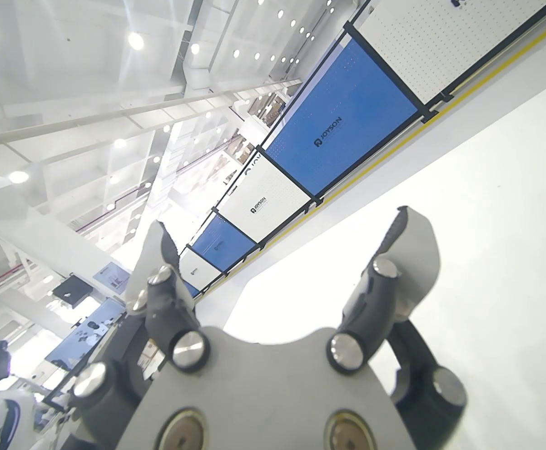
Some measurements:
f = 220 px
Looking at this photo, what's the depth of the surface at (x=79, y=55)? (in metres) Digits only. 4.413
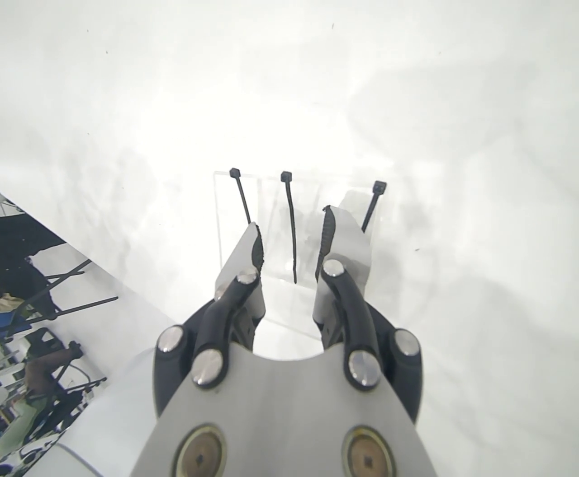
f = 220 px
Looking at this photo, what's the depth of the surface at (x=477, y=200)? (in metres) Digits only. 0.106
